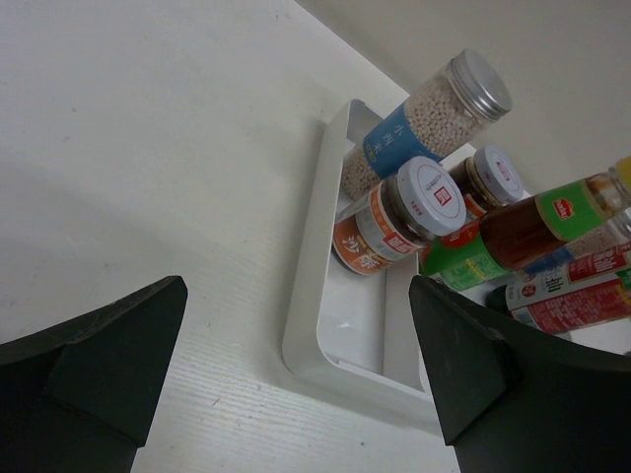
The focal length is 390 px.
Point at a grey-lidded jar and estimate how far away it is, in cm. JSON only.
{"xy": [465, 98], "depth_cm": 27.1}
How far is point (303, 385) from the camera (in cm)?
25.6
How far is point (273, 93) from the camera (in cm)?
37.8
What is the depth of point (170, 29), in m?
0.333
